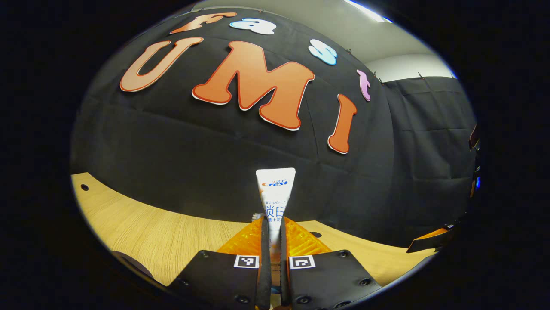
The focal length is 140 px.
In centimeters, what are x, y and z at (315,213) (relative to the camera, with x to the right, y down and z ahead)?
(21.4, 33.2, 65.0)

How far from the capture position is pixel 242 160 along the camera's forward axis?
1.465ft

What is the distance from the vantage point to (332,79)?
53.6cm

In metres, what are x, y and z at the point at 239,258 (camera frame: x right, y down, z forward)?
(-0.022, 0.068, 0.060)

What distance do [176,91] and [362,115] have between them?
0.93m

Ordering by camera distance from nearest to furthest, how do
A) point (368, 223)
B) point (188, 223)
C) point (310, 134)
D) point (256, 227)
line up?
point (256, 227)
point (188, 223)
point (310, 134)
point (368, 223)

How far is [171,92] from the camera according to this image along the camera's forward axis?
0.29 metres

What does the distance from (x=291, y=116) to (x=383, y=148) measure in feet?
2.64

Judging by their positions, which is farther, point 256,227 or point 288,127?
point 288,127

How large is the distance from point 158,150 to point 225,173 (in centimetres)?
24.7

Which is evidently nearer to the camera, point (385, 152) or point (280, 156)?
point (280, 156)

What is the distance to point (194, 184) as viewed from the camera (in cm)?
39.3

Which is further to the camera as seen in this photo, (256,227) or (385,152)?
(385,152)

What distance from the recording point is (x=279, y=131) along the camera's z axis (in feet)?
1.57

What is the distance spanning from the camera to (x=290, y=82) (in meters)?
0.44

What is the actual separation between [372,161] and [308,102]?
640 millimetres

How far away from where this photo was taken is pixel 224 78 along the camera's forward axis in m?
0.35

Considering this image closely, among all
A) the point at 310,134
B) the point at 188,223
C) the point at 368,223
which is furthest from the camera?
the point at 368,223

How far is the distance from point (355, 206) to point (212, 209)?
845 millimetres

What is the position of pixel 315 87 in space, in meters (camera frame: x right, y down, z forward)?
(0.174, -0.344, 0.501)

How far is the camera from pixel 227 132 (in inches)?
15.89

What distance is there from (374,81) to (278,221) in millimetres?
1303

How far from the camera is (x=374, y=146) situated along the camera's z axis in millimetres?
755
